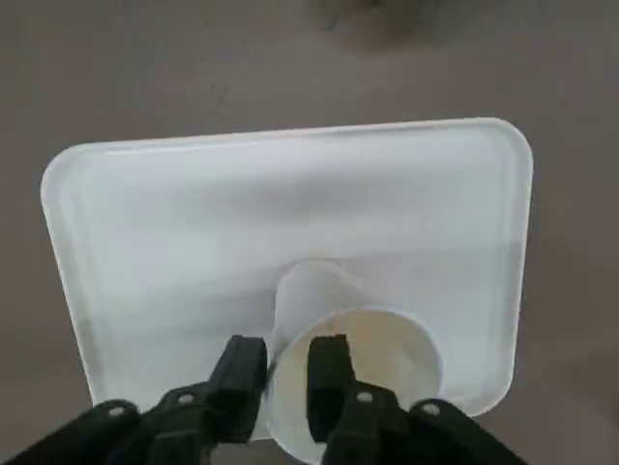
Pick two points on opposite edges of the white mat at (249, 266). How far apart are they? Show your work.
Actual span ≈ 31.4 cm
Opposite edges: (58, 266), (522, 266)
Apparent span = 522 - 58 = 464 px
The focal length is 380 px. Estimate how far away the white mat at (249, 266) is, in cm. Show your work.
Depth = focal length * actual span / apparent span = 380 * 31.4 / 464 = 25.7 cm
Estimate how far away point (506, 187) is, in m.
0.248
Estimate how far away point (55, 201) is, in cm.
23.1
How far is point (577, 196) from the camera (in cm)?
25.5
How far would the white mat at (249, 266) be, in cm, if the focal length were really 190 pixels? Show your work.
Depth = focal length * actual span / apparent span = 190 * 31.4 / 464 = 12.9 cm
